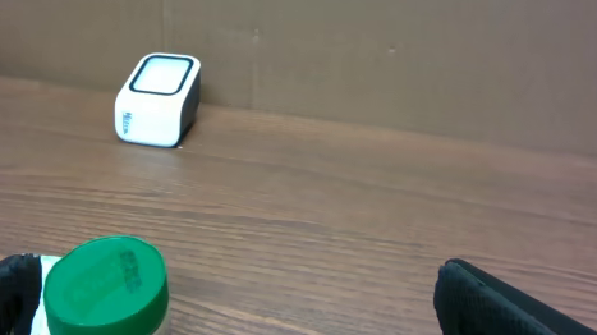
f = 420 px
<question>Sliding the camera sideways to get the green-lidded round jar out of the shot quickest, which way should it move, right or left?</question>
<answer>right</answer>
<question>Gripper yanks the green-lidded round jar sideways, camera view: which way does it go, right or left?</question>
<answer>right</answer>
